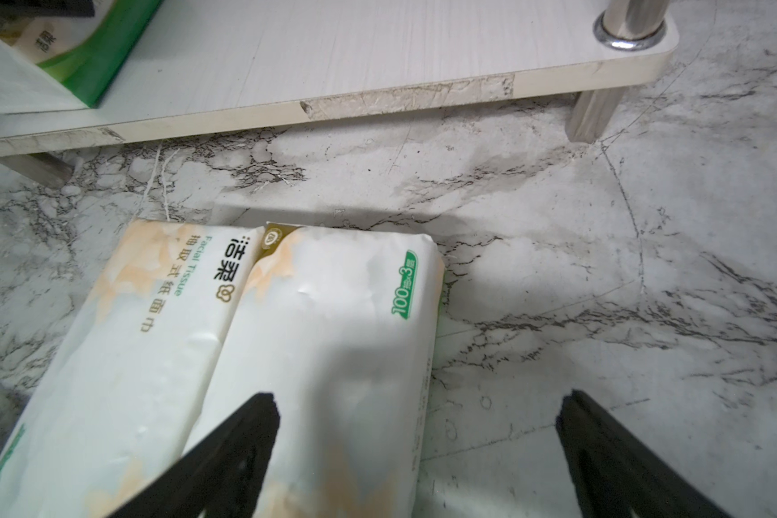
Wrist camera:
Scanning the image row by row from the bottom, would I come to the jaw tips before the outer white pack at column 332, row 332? yes
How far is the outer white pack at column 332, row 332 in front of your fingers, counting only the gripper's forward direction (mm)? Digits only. 31
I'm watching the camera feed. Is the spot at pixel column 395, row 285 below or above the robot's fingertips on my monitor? above
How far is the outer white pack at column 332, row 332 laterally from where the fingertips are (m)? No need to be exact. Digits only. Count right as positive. -0.04
